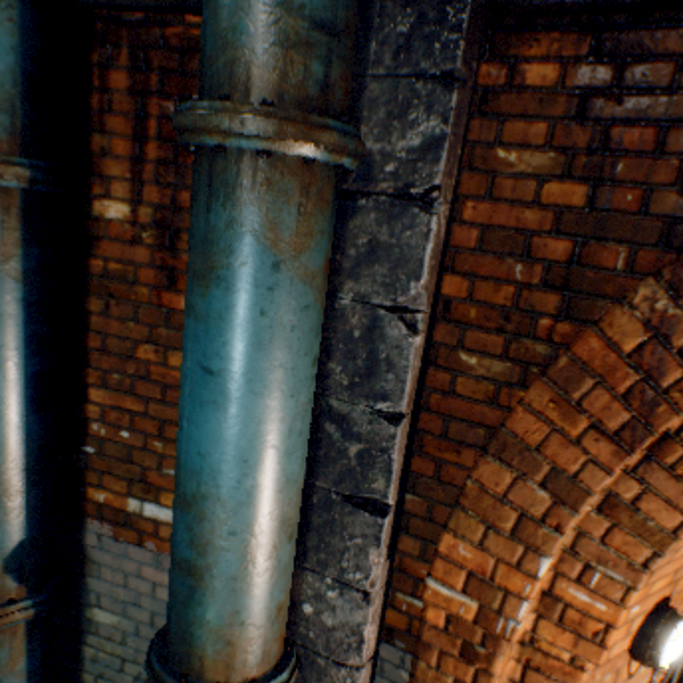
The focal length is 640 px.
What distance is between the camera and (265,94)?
80.5 inches

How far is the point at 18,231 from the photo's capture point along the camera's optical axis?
265cm

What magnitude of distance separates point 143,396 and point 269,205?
145cm

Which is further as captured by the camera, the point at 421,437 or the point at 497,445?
the point at 421,437

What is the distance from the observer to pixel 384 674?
276 cm

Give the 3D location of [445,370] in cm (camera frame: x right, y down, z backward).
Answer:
(41, 12, -249)

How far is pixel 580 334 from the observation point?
6.77 feet

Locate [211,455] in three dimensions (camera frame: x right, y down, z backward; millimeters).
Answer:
(-472, 421, -2277)

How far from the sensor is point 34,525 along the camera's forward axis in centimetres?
294

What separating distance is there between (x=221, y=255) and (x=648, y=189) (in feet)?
4.55

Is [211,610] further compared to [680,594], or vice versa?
[680,594]

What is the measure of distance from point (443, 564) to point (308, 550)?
0.60 meters

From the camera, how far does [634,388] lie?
6.54 feet

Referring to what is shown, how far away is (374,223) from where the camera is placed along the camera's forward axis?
236 centimetres

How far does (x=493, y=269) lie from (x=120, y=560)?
2477mm

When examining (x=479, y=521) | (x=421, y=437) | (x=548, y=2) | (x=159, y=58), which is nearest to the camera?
(x=548, y=2)

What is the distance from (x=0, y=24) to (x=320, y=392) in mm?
1801

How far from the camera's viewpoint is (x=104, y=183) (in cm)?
304

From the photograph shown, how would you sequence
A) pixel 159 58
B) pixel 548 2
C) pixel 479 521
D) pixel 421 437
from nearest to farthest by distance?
pixel 548 2 → pixel 479 521 → pixel 421 437 → pixel 159 58

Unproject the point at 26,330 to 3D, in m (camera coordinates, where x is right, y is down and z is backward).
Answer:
(-1.35, -0.04, -2.75)

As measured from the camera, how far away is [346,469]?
2520 millimetres

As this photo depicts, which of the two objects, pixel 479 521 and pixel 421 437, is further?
pixel 421 437

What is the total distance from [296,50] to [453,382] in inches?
49.8
